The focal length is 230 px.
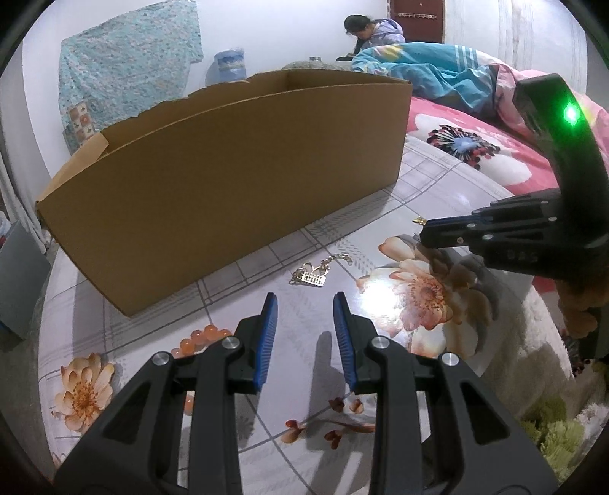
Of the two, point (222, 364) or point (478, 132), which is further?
point (478, 132)

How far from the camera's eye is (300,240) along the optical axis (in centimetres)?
19.0

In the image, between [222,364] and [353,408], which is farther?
[353,408]

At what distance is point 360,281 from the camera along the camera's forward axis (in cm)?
16.0

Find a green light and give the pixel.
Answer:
[570, 112]

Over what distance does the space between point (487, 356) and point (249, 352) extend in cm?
14.9

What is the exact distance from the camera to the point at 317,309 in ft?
0.484

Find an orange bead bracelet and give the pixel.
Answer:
[201, 338]

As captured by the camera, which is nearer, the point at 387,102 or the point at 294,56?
the point at 387,102

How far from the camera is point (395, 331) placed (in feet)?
0.432

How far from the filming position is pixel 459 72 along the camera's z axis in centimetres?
47.6

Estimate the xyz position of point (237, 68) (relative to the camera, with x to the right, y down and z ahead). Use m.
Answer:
(-0.575, -1.463, 1.490)

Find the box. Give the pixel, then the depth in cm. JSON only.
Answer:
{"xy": [228, 182], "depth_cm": 13.2}

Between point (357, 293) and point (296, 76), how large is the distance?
0.319 meters

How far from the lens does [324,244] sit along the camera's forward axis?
0.611 ft

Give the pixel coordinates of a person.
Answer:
(371, 32)

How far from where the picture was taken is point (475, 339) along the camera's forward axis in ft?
0.386

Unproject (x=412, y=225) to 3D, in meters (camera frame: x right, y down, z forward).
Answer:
(0.097, -0.016, 0.197)

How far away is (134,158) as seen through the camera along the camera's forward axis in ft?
0.287

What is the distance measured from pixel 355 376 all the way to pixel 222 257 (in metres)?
0.132

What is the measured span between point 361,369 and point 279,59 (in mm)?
2397
